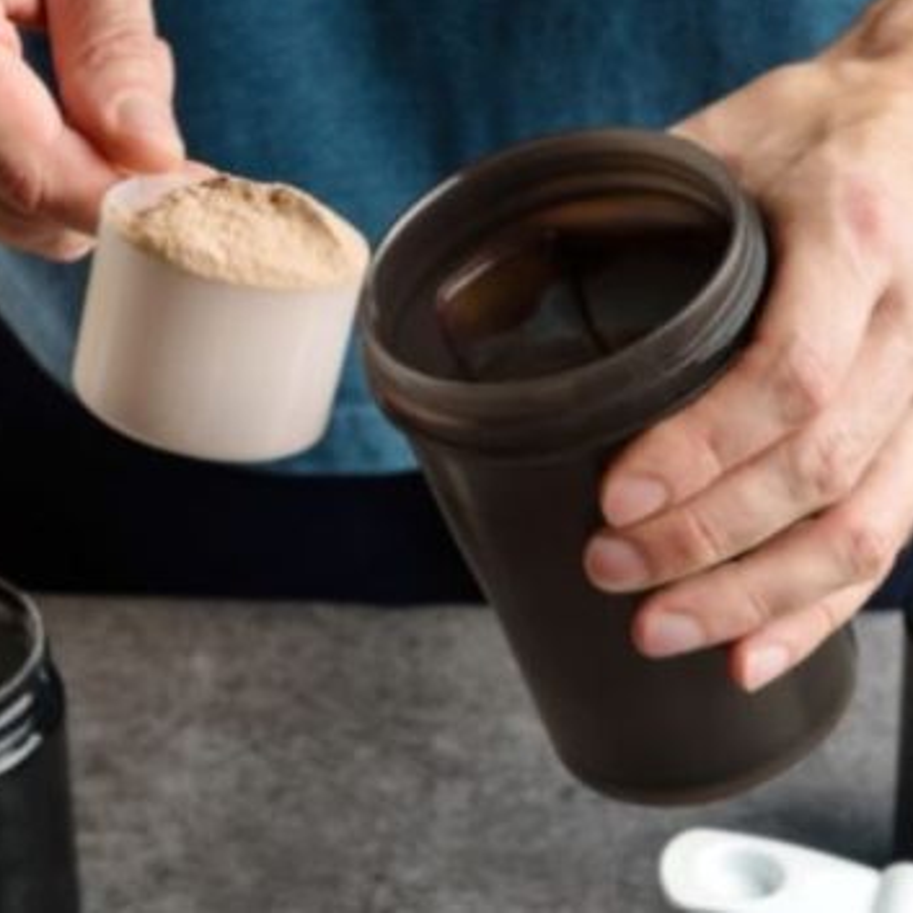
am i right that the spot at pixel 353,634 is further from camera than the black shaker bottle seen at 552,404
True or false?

True.

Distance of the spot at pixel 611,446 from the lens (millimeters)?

Somewhere near 1091 mm.

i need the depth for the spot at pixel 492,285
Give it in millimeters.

Around 1144 mm.

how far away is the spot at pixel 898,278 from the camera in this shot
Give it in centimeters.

116.5 cm or so.

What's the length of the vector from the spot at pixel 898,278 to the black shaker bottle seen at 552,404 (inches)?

~5.2 in

